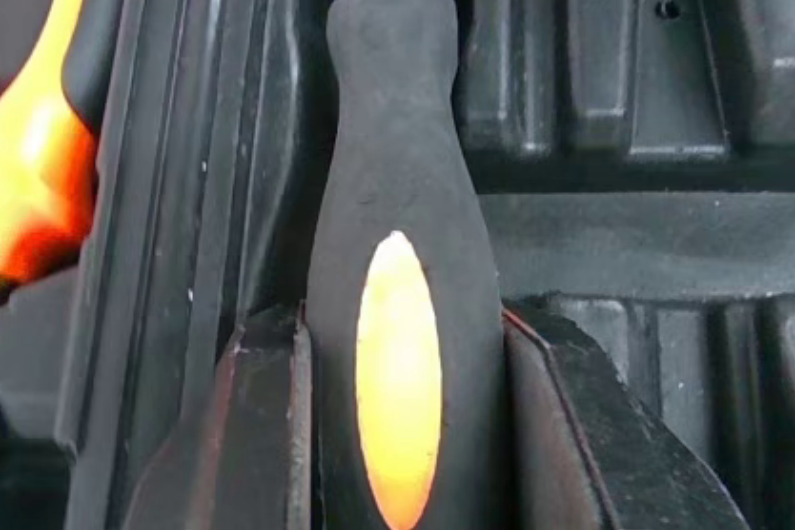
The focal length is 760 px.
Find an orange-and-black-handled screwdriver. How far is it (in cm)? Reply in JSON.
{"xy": [395, 363], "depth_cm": 7.7}
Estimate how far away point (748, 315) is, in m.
0.100
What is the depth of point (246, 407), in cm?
6.8
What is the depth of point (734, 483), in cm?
9.5
